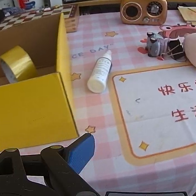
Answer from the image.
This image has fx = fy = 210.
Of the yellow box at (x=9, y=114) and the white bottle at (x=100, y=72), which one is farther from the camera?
white bottle
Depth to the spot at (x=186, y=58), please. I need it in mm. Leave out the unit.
423
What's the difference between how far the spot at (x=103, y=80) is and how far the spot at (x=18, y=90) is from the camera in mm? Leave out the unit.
127
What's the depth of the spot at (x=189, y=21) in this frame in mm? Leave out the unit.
569
